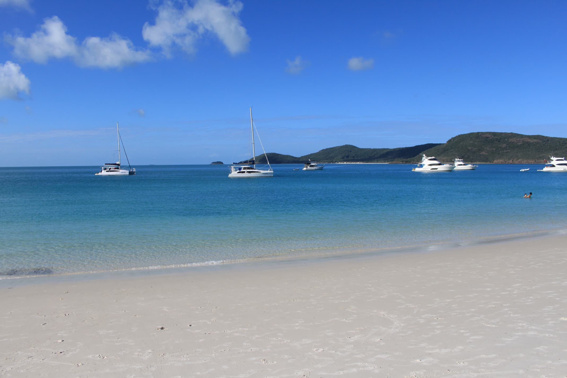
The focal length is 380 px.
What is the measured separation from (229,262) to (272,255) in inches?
62.7

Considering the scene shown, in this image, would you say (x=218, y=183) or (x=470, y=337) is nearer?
(x=470, y=337)

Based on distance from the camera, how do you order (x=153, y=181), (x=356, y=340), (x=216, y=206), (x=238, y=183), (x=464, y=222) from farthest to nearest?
(x=153, y=181), (x=238, y=183), (x=216, y=206), (x=464, y=222), (x=356, y=340)

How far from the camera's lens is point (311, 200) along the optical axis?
33.0 m

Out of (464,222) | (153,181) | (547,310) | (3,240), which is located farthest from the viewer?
(153,181)

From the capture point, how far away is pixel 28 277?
9930mm

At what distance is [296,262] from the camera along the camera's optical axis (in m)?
11.4

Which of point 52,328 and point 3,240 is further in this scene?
point 3,240

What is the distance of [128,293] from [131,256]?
453 centimetres

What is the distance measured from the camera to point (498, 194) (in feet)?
125

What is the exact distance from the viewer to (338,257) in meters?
11.9

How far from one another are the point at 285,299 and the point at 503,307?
392 cm

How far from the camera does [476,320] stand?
20.3 ft

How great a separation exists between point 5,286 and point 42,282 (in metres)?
0.74

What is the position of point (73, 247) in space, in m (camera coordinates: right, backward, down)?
(-7.70, -14.01, 2.14)

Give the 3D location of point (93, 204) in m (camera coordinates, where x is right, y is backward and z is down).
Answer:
(-15.13, -30.31, 1.24)

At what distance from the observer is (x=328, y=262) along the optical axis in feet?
36.9

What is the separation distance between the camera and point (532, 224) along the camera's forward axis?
1859 cm

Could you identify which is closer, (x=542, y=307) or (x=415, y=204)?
(x=542, y=307)

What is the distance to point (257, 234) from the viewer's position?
16.6 meters

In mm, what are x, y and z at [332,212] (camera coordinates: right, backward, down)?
(3128, -24375, 1475)

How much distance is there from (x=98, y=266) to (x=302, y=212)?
14.6 metres

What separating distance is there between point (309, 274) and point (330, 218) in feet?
38.7
